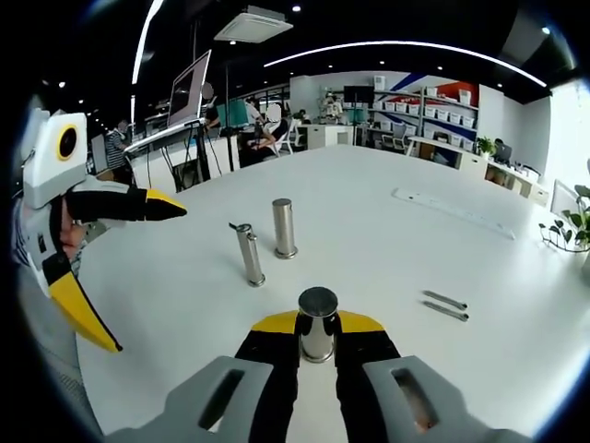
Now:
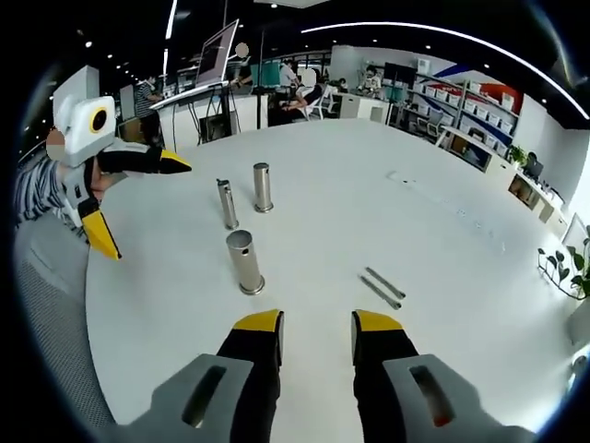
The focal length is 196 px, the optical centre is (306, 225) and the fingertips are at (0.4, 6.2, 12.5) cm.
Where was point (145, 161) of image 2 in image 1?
[126, 204]
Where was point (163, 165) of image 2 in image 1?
[150, 209]
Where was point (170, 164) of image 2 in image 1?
[158, 207]
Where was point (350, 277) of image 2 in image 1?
[411, 304]
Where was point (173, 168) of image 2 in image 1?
[164, 212]
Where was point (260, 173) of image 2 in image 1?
[282, 211]
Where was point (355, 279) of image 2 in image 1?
[417, 305]
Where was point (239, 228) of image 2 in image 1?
[267, 283]
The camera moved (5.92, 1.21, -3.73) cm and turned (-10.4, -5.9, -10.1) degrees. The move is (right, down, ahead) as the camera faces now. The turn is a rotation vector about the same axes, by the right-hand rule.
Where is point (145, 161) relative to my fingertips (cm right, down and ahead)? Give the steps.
Match in image 1: (126, 204)
Lens distortion: too large to triangulate
Estimated depth ~ 17.1 cm
Right of the camera ~ -20.2 cm
Down from the camera ~ -8.1 cm
Offset = (right, down, depth) - fingertips = (-20.2, -8.1, 17.1) - (0.4, 6.2, 12.5) = (-20.6, -14.3, 4.6) cm
Between the fingers? no
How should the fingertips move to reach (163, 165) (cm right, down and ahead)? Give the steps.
Match in image 1: (150, 209)
Lens distortion: too large to triangulate
Estimated depth ~ 19.0 cm
Right of the camera ~ -18.1 cm
Down from the camera ~ -7.6 cm
Offset = (right, down, depth) - fingertips = (-18.1, -7.6, 19.0) - (0.4, 6.2, 12.5) = (-18.5, -13.8, 6.5) cm
Between the fingers? no
